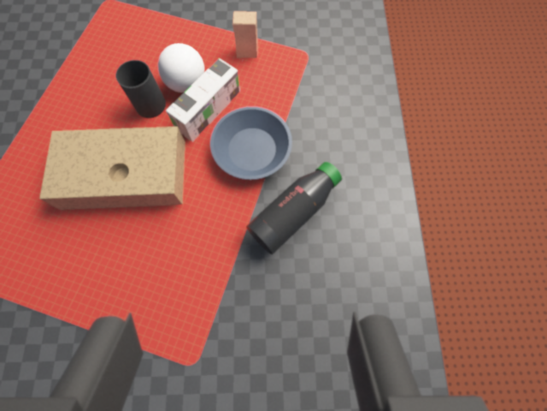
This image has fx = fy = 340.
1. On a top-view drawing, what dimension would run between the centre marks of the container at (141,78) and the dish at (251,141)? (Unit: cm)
15
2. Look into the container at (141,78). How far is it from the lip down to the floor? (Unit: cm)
6
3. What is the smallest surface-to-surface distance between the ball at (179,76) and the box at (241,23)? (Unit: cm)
5
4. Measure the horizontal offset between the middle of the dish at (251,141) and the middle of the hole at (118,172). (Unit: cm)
15
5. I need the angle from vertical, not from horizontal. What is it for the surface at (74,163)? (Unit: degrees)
90
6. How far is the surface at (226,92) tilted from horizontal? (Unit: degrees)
90
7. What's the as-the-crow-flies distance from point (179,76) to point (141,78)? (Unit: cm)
5
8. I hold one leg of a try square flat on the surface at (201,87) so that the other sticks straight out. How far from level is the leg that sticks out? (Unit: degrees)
90
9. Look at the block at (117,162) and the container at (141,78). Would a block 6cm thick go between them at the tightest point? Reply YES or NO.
NO.
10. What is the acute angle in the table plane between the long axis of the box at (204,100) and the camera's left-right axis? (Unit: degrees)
53
